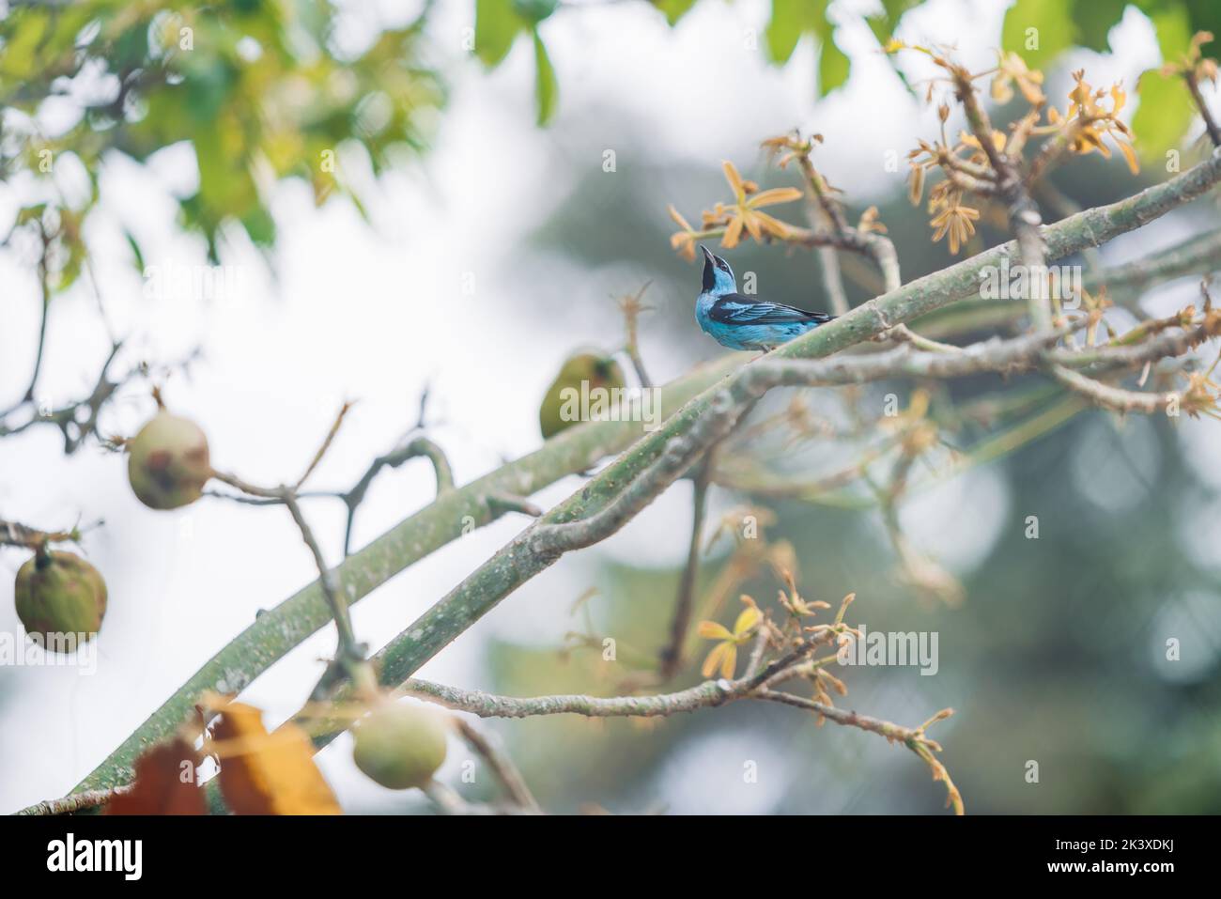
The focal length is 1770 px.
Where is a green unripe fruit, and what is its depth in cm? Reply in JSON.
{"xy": [399, 745], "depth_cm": 96.5}
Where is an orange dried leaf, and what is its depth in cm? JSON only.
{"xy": [269, 767], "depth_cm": 91.1}
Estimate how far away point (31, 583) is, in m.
1.410
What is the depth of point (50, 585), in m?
1.405
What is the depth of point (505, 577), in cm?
111.7
